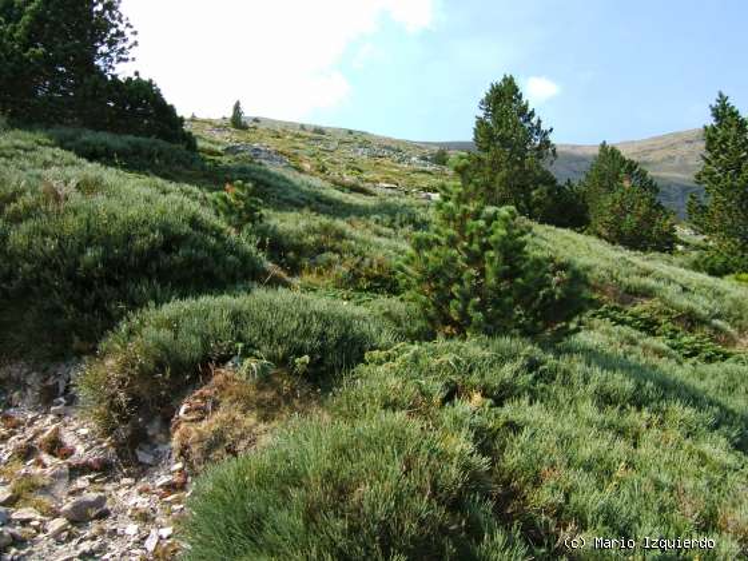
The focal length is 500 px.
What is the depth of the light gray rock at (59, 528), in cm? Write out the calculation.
Opposite edges: (47, 535), (66, 519)
Actual span ≈ 16.5 cm
Span in pixels = √((66 - 47)² + (535 - 519)²) = 25 px
Depth = focal length × actual span / span in pixels = 500 × 16.5 / 25 = 330.0 cm
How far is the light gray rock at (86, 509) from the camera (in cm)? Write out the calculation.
Opposite edges: (60, 515), (106, 499)
Actual span ≈ 33.3 cm
Span in pixels = √((106 - 60)² + (515 - 499)²) = 49 px
Depth = focal length × actual span / span in pixels = 500 × 33.3 / 49 = 339.8 cm
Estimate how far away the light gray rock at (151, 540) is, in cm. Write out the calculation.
Opposite edges: (157, 530), (146, 551)
Actual span ≈ 15.0 cm
Span in pixels = √((157 - 146)² + (551 - 530)²) = 24 px
Depth = focal length × actual span / span in pixels = 500 × 15.0 / 24 = 312.5 cm
